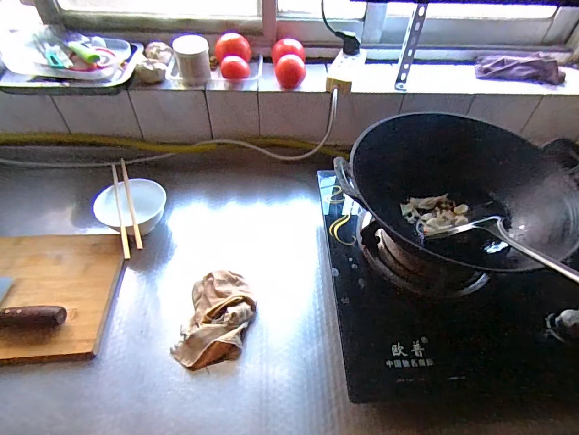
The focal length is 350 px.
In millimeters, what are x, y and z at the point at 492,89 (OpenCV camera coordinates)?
(429, -271, 728)

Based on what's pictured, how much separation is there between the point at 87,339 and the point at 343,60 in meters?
0.671

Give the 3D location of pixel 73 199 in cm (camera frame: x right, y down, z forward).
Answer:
(-55.0, -4.6, 89.3)

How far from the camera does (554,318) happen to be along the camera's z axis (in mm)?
470

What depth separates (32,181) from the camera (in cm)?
83.3

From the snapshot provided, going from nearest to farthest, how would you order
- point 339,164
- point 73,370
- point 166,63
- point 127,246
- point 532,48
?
point 339,164, point 73,370, point 127,246, point 166,63, point 532,48

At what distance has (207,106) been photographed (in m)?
0.716

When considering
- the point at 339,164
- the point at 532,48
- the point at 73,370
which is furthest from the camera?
the point at 532,48

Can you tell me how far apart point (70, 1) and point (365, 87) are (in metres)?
0.615

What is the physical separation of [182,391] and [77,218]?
636 millimetres

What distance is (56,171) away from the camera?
85.6 centimetres

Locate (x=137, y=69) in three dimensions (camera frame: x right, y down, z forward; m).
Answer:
(-0.288, -0.281, 0.662)

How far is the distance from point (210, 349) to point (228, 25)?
653mm

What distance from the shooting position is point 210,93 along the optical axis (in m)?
0.700

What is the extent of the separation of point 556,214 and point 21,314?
73.9 centimetres

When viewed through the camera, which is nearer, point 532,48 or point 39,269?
point 39,269

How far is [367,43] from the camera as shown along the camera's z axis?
76.7 cm

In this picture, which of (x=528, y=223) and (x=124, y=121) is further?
(x=124, y=121)

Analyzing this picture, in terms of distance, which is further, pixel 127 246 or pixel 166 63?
pixel 166 63

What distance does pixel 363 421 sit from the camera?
1.504 ft

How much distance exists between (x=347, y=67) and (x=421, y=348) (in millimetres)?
542

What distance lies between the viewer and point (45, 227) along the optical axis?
868 millimetres

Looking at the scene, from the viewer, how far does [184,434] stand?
0.446m
